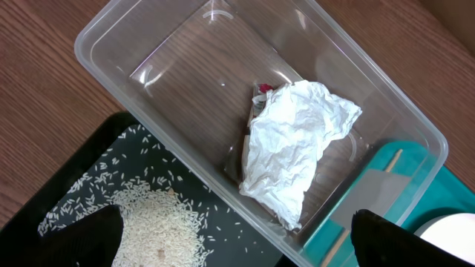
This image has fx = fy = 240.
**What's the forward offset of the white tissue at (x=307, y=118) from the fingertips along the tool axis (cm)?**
approx. 18.5 cm

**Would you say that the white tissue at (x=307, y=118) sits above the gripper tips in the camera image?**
yes

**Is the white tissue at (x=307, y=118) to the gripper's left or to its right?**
right

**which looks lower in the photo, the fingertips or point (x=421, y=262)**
point (x=421, y=262)

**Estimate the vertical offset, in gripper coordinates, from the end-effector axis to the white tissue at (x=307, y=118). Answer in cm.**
3.3 cm down

